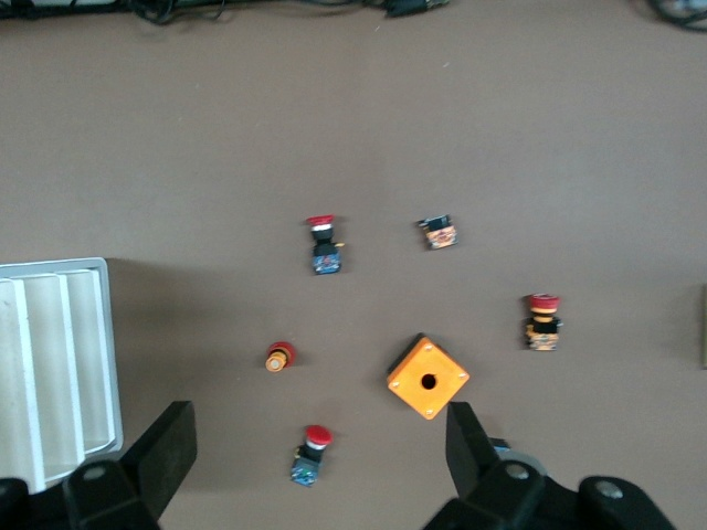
Q1. What's the 3D distance the red-capped push button at (x=309, y=453) to the surface at (x=59, y=109)? Measure in cm. Reply in plain English.
A1. roughly 59.9cm

Q2. What's the range from the camera to the red-capped push button at (x=309, y=453)? Measure in cm. Reply in plain English.
A2. Looks like 60.5cm.

Q3. Tell me the distance from the viewpoint to the surface at (x=471, y=341). Measure in cm. Reply in plain English.
A3. Its depth is about 61.0cm.

Q4. How far is the surface at (x=341, y=513) away from the surface at (x=248, y=101)? Measure in cm. Reply in plain English.
A4. About 61.3cm, straight-line.

